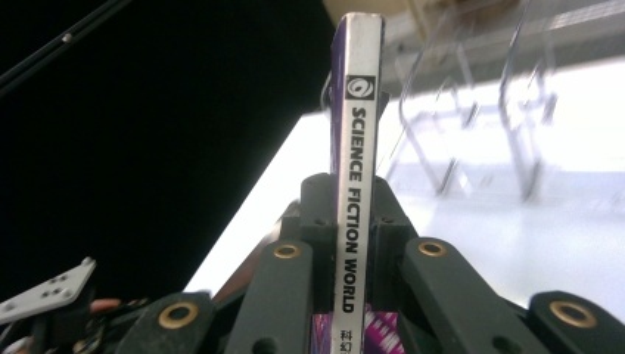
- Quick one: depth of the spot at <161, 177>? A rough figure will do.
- 119 centimetres
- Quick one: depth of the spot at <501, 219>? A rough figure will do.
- 28 centimetres
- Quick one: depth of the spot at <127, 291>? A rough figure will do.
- 112 centimetres
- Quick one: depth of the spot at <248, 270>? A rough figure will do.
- 41 centimetres
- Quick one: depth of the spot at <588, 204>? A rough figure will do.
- 25 centimetres
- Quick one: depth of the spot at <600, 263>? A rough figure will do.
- 22 centimetres
